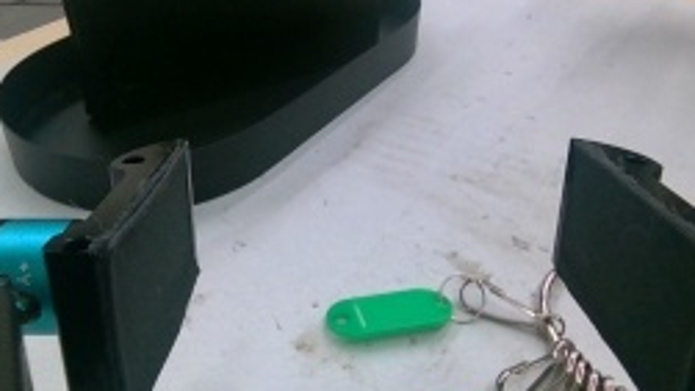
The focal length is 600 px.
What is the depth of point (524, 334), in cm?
22.3
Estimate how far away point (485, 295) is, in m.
0.24
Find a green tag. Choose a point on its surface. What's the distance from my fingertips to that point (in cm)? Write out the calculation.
Where the fingertips would meet: at (375, 214), depth: about 11.4 cm
Green tag: at (402, 311), depth: about 22.5 cm
Forward = object depth - fingertip depth = 22.5 - 11.4 = 11.1 cm
Right of the fingertips: about 2.0 cm
Down from the fingertips: about 4.4 cm
Total distance = sqrt(forward^2 + right^2 + down^2) = sqrt(11.1^2 + 2.0^2 + 4.4^2) = 12.1 cm
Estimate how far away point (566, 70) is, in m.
0.40
